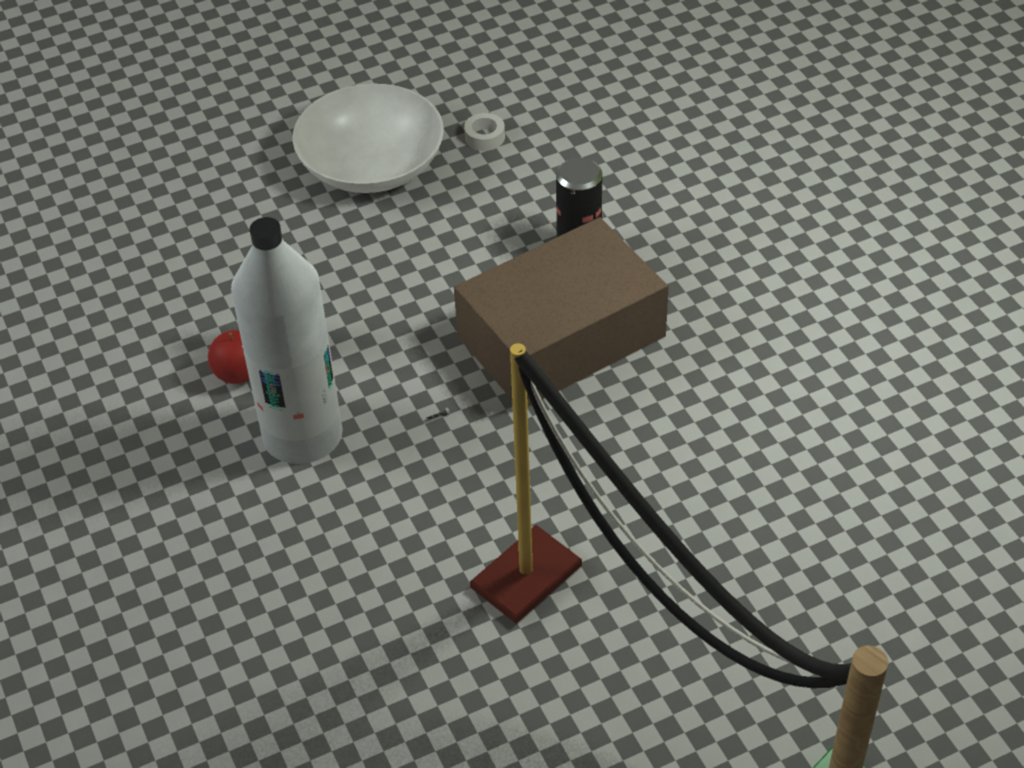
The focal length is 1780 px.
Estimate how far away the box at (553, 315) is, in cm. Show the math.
Real size ≈ 22.0 cm
Opposite edges: (473, 354), (651, 269)
Size in pixels = sqrt((651 - 473)^2 + (354 - 269)^2) = 197 px
Distance from the camera = focal length * real size / size in pixels = 1780 * 22.0 / 197 = 198.8 cm
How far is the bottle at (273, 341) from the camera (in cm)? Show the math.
Real size ≈ 8.6 cm
Opposite edges: (243, 347), (327, 333)
Size in pixels = sqrt((327 - 243)^2 + (347 - 333)^2) = 85 px
Distance from the camera = focal length * real size / size in pixels = 1780 * 8.6 / 85 = 180.1 cm
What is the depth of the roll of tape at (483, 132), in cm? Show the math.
Real size ≈ 4.9 cm
Opposite edges: (465, 132), (504, 132)
Size in pixels = 504 - 465 = 39 px
Distance from the camera = focal length * real size / size in pixels = 1780 * 4.9 / 39 = 223.6 cm
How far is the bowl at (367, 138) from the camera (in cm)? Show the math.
Real size ≈ 18.4 cm
Opposite edges: (293, 138), (441, 138)
Size in pixels = 441 - 293 = 148 px
Distance from the camera = focal length * real size / size in pixels = 1780 * 18.4 / 148 = 221.3 cm
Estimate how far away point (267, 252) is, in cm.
172.1
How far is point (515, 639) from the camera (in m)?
1.768
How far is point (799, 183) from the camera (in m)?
2.192
